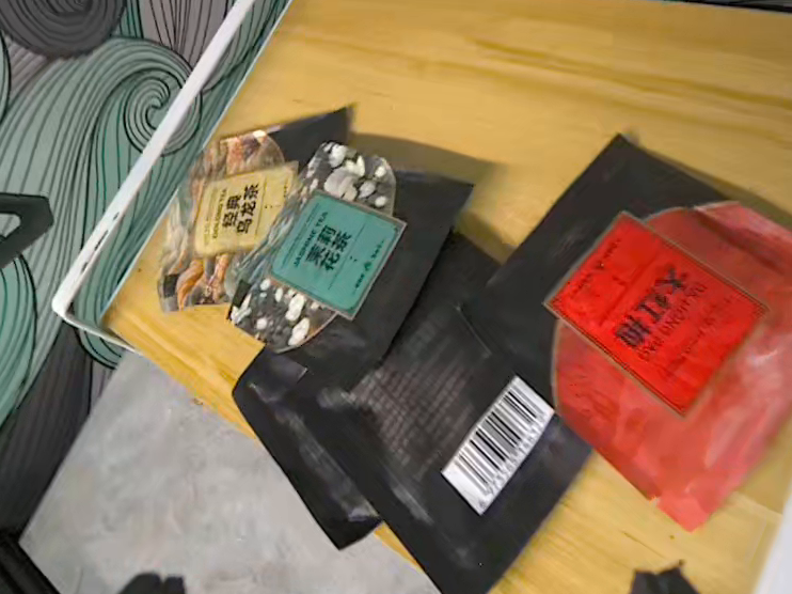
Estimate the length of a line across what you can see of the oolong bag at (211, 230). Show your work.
True size ≈ 9.2 cm
Endpoints: (161, 301), (291, 120)
Size in pixels = √((291 - 161)² + (301 - 120)²) = 223 px
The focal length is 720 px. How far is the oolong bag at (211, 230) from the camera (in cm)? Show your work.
Depth = focal length · true size / size in pixels = 720 · 9.2 / 223 = 29.7 cm
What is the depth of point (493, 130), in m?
0.266
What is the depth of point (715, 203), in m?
0.215
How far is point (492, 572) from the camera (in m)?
0.199
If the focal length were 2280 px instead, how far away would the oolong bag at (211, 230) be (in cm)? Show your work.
Depth = focal length · true size / size in pixels = 2280 · 9.2 / 223 = 94.1 cm
